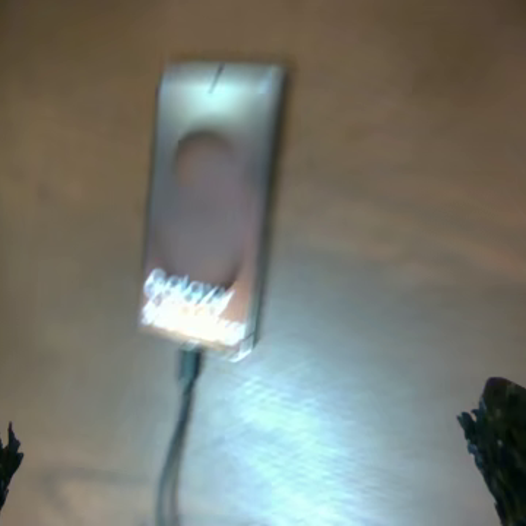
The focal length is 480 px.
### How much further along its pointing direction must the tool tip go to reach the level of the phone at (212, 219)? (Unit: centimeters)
19.9

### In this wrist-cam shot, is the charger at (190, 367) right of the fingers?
no

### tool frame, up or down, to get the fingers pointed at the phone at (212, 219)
down

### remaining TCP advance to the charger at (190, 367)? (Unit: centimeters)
18.2

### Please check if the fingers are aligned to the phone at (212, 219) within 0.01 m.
no

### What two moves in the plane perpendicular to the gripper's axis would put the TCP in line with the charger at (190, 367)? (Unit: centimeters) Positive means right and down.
[-2.1, 12.2]

